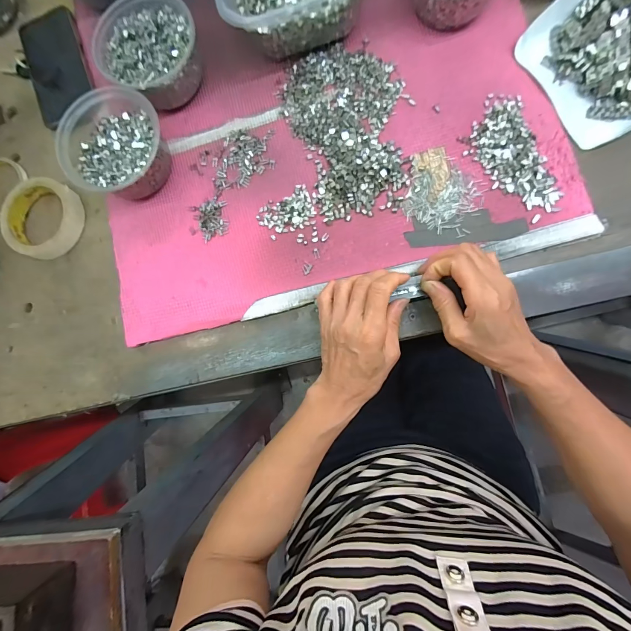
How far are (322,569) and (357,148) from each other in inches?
15.49

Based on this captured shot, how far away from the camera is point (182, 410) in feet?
3.176

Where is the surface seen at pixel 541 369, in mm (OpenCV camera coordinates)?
(196, 47, 286)

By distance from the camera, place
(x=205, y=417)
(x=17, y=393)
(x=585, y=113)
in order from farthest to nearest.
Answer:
1. (x=205, y=417)
2. (x=17, y=393)
3. (x=585, y=113)

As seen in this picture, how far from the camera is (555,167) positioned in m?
0.350

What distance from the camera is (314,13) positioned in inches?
13.64

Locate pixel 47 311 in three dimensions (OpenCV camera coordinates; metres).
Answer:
(-0.337, -0.006, 0.411)

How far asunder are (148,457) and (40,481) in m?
0.506

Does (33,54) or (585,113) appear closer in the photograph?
(585,113)

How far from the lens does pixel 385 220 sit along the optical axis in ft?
1.202

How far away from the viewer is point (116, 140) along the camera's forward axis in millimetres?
385

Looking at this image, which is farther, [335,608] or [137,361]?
[137,361]

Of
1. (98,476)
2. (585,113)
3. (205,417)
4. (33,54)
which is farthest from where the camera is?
(205,417)

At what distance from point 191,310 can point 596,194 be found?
1.528 feet

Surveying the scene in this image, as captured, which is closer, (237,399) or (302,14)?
(302,14)

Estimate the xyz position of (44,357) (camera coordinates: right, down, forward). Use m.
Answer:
(-0.335, 0.052, 0.403)

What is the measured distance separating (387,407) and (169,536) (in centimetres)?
42.2

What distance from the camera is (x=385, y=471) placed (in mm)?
400

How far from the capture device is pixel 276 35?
0.361 meters

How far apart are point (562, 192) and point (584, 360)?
0.349 meters

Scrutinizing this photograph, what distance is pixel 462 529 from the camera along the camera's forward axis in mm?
285

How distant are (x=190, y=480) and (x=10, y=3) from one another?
0.774 metres

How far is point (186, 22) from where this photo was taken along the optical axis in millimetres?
368
